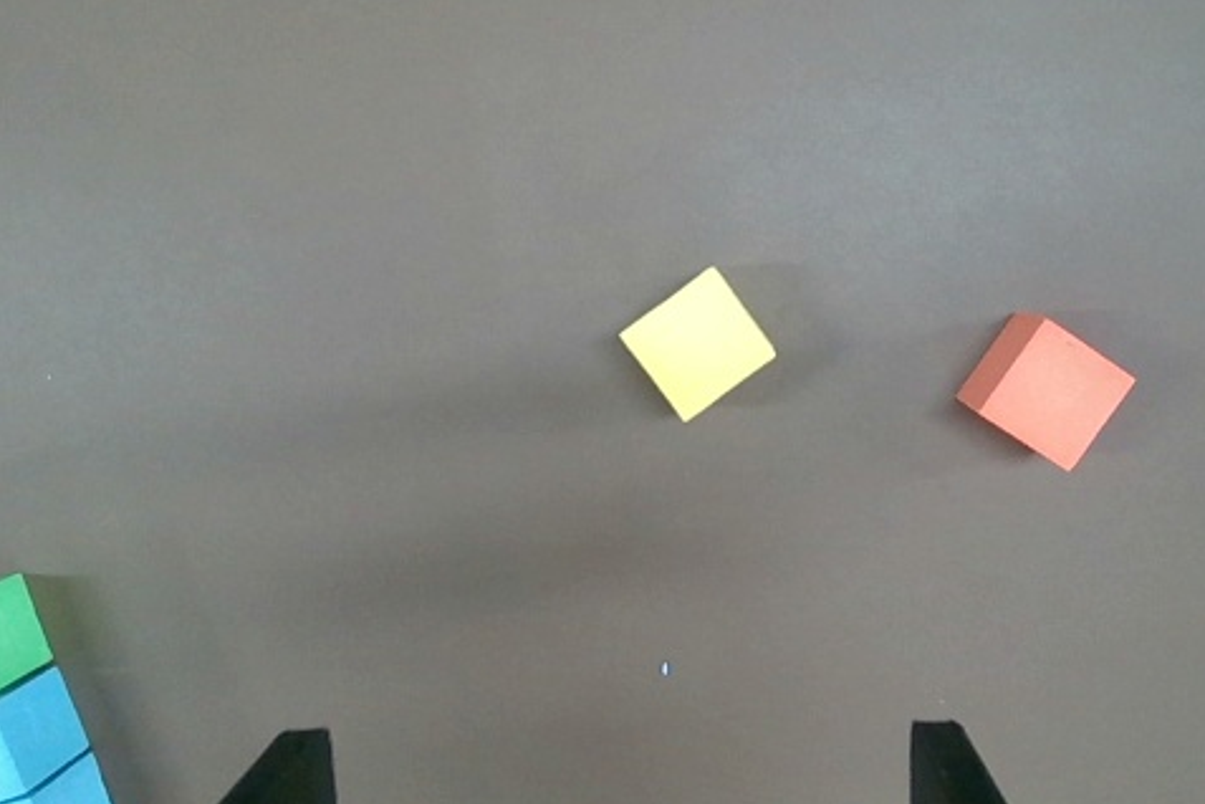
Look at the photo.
- Toward the yellow block at pixel (695, 342): must the orange cube at pixel (1044, 383) shift left or right in the frame?
= left
- Is the orange cube at pixel (1044, 383) narrow enough to fit between gripper fingers that open to 4 centimetres? True or false?
= false
- Is the yellow block at pixel (695, 342) too wide for the jaws at an opening of 14 centimetres? True or false?
= false
